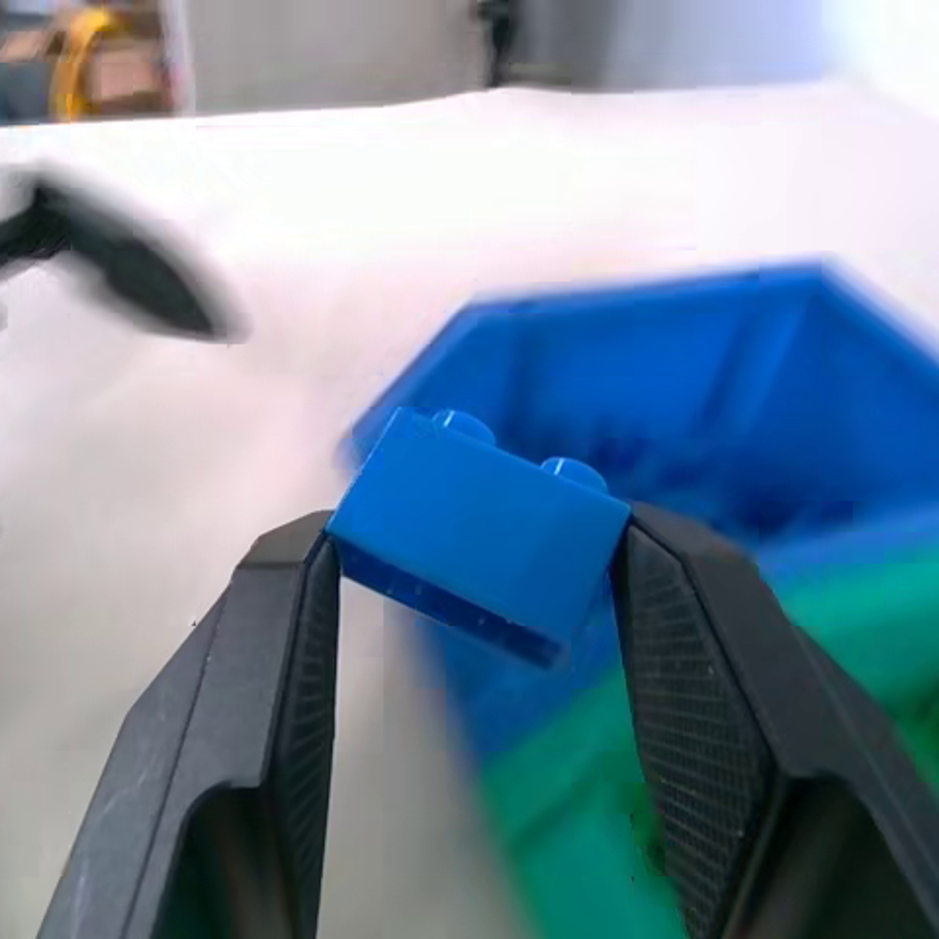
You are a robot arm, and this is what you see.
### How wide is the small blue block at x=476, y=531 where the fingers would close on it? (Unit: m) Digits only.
0.023

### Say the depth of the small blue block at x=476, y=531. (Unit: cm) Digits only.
9.4

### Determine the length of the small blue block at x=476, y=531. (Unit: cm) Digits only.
3.2

